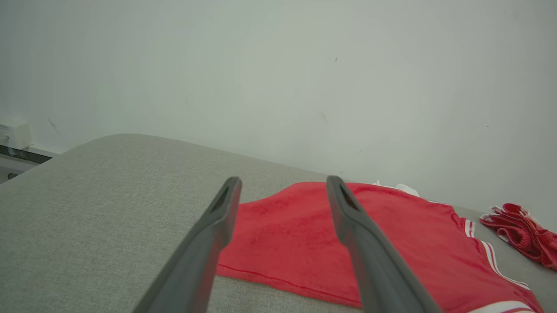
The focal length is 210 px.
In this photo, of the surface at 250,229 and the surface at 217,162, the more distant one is the surface at 217,162.
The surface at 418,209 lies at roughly 15.3 inches from the camera.
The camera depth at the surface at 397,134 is 27.3 inches.
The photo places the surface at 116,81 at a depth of 24.7 inches.
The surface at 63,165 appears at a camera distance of 11.8 inches.
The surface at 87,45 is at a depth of 22.9 inches.
